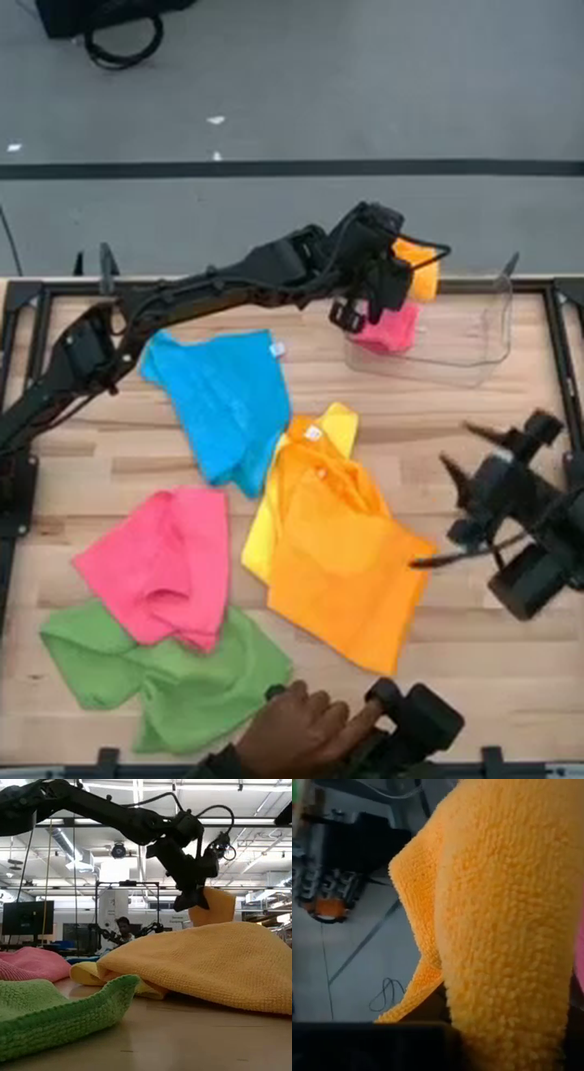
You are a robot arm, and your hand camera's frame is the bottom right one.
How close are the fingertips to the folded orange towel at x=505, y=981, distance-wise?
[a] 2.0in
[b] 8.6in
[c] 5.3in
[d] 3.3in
a
